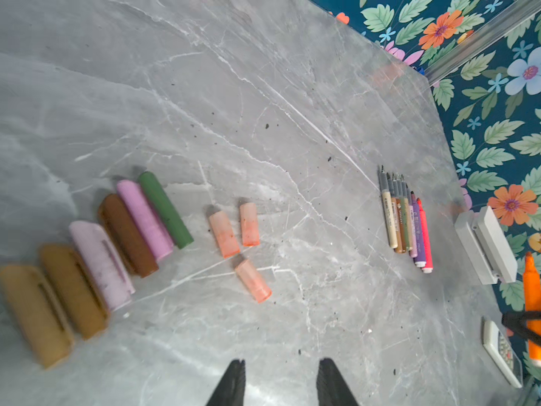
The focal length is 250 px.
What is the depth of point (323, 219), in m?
0.305
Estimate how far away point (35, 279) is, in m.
0.144
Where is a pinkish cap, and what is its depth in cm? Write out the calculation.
Position in the image: (160, 244)
Opposite edges: (123, 180), (167, 255)
Apparent size = sqrt((167 - 123)^2 + (255 - 180)^2) = 87 px
True size: about 5.9 cm
Distance from the camera = focal length * true size / apparent size = 250 * 5.9 / 87 = 17.0 cm
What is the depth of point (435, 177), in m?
0.536
